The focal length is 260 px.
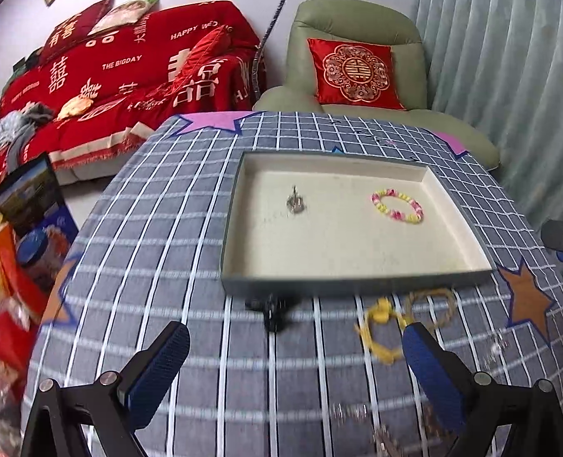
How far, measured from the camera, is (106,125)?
90.9 centimetres

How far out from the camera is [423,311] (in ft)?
0.702

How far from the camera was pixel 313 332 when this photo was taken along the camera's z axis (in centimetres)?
20.2

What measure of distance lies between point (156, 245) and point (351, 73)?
3.577 ft

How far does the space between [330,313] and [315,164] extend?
0.732ft

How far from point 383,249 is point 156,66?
163.9 centimetres

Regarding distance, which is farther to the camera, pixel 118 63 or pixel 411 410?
pixel 118 63

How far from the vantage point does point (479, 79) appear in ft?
2.573

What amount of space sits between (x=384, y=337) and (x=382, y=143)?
405mm

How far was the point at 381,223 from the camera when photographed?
296mm

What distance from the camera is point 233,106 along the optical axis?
0.892 meters

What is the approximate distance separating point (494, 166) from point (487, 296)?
86.0 cm

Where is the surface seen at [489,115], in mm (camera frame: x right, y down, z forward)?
(920, -543, 791)

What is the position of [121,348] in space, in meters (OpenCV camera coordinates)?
(-0.145, 0.102, 0.179)

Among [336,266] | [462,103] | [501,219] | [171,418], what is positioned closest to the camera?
[171,418]

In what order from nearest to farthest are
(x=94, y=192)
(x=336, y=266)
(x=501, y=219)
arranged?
(x=336, y=266)
(x=501, y=219)
(x=94, y=192)

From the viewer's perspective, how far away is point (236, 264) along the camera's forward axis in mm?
243

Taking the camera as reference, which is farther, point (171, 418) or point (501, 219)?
point (501, 219)

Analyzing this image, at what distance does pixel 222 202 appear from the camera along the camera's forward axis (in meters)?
0.319

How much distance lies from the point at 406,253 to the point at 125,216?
13.87 inches

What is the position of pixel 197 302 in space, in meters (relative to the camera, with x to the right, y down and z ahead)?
(-0.077, 0.066, 0.219)

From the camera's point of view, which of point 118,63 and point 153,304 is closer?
point 153,304

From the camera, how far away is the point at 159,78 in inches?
48.47
